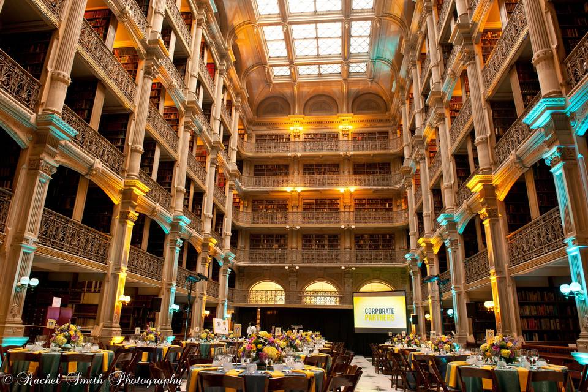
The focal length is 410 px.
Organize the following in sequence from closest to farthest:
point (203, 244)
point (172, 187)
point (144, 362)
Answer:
1. point (144, 362)
2. point (172, 187)
3. point (203, 244)

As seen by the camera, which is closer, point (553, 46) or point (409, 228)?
point (553, 46)

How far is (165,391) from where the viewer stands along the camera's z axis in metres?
7.57

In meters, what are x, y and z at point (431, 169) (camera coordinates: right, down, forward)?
(5.14, -1.00, 15.48)

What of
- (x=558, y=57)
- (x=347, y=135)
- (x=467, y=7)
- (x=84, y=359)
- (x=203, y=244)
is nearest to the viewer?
(x=84, y=359)

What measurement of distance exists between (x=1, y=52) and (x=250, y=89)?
18.1 meters

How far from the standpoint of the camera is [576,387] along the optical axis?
6.14 m

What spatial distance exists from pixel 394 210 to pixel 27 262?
60.5 ft

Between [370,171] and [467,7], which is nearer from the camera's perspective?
[467,7]

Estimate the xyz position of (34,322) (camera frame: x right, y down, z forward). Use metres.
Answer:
(-5.95, 2.90, 9.51)

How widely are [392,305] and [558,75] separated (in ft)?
42.7

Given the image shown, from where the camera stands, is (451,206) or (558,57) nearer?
(558,57)

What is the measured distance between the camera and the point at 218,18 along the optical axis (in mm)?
18281

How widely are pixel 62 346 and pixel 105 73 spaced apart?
20.1 feet

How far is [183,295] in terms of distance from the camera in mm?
14672

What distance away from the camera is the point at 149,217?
11.7 metres

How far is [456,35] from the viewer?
1112cm

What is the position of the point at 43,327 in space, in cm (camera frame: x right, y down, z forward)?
(-519, 272, 859)

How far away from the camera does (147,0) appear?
12266 millimetres

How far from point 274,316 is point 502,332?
13.8 metres

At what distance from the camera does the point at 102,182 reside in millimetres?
9336

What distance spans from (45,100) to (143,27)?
16.1 ft

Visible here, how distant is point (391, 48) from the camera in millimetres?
20531
